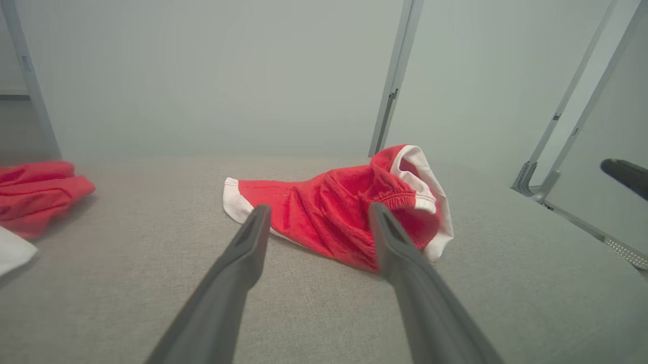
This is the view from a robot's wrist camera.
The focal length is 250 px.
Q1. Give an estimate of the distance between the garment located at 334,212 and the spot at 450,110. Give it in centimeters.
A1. ~92.9 cm

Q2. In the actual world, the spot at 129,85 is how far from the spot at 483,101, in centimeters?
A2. ~123.2 cm

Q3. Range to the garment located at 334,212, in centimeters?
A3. ~28.4 cm

